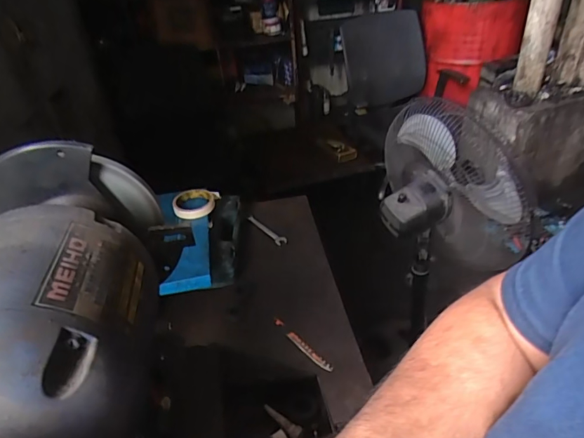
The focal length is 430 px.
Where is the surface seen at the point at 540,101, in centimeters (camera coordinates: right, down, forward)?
(119.9, -56.7, 210.1)

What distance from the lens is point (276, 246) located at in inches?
39.67

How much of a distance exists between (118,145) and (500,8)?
6.916 feet

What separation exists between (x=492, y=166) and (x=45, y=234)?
43.74 inches

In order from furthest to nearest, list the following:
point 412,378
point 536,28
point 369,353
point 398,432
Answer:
point 536,28, point 369,353, point 412,378, point 398,432

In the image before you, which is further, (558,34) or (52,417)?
(558,34)

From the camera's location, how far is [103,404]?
0.23 m

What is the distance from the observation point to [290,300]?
0.86 metres

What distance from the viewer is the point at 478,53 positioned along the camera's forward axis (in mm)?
2491

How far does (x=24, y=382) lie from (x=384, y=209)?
3.153 feet

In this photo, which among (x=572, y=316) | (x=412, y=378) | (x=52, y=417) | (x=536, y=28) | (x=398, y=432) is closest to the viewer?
(x=52, y=417)

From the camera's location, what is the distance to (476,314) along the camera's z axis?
0.35 m

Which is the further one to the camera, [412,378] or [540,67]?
[540,67]

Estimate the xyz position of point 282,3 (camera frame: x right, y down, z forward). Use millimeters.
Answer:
(-56, -1264, 2548)

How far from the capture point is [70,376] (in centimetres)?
22.2

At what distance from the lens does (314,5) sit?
8.634ft

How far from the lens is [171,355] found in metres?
0.42

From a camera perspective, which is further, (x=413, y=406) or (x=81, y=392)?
(x=413, y=406)

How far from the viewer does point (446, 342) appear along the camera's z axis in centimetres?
34.1

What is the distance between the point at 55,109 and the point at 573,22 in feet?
7.46

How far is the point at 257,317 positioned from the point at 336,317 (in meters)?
0.15

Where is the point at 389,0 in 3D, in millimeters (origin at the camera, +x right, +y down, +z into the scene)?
(586, -1310, 2604)

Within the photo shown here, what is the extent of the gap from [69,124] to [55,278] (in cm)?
161.1
